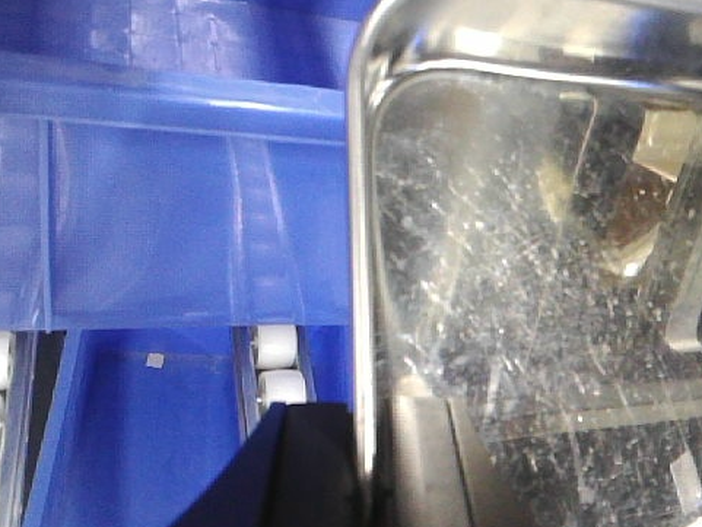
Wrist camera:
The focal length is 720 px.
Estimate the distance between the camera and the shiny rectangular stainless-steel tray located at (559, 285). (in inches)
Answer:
The depth is 6.7 inches.
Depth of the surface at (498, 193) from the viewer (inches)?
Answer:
It's 6.6 inches away.
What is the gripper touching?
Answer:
The rim of a clear or metallic container.
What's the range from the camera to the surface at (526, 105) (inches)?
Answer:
Maybe 6.9 inches.
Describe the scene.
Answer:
A close-up view shows a shiny, scuffed container with rounded corners on the right, with gripper fingers at its edge. On the left are bright blue bin-like surfaces, with metal rails holding white rollers below them.
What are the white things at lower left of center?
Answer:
They are white rollers set in a metal rail.
